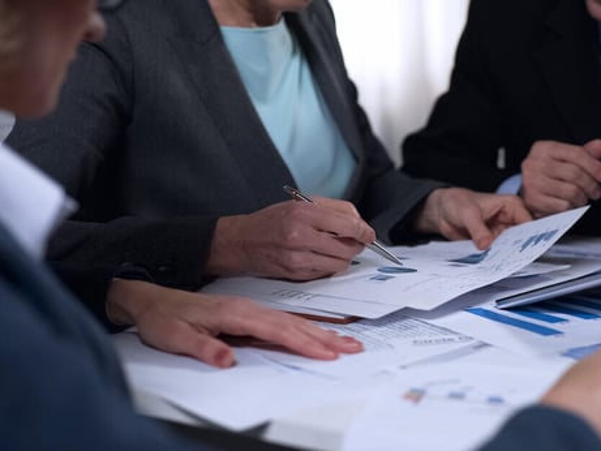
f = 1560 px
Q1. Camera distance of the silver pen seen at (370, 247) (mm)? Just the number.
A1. 1392

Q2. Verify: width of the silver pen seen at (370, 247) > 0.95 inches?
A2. No

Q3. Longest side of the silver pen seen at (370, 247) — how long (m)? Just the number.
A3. 0.128

